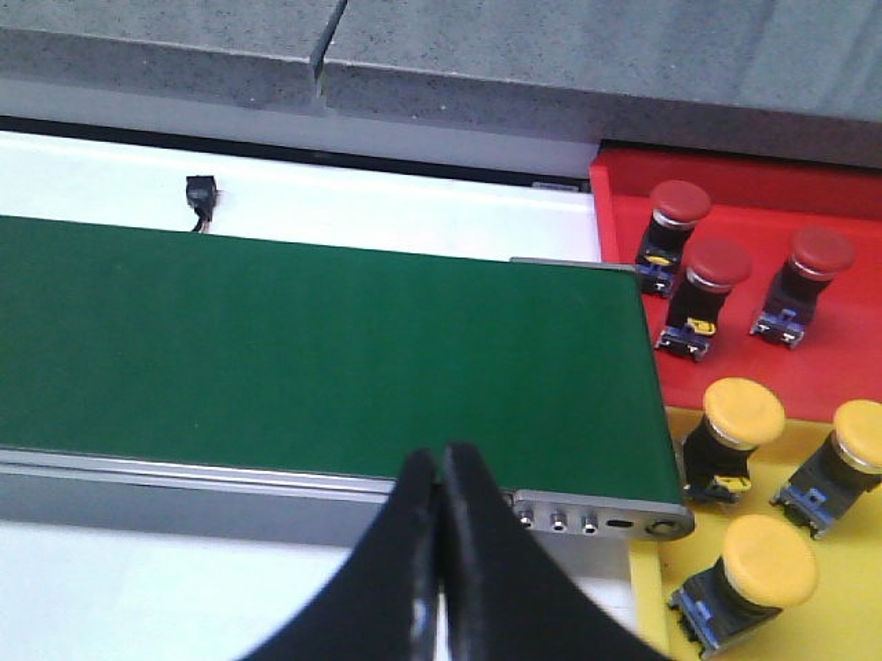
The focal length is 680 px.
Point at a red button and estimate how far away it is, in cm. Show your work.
Location: (681, 200)
Edge pixels: (652, 201), (710, 201)
Span in the image = 710 − 652 = 58 px
True span ≈ 3.6 cm
Distance = focal length × true span ÷ span in the image = 680 × 3.6 ÷ 58 = 42.2 cm
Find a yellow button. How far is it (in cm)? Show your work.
Location: (769, 563)
Edge pixels: (724, 561), (815, 561)
Span in the image = 815 − 724 = 91 px
True span ≈ 3.5 cm
Distance = focal length × true span ÷ span in the image = 680 × 3.5 ÷ 91 = 26.2 cm
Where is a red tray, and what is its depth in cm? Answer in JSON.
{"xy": [764, 198], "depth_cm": 55.0}
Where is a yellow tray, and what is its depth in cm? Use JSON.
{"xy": [834, 627], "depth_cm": 33.2}
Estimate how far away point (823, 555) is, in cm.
35.8
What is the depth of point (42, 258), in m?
0.375
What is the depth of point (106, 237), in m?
0.388
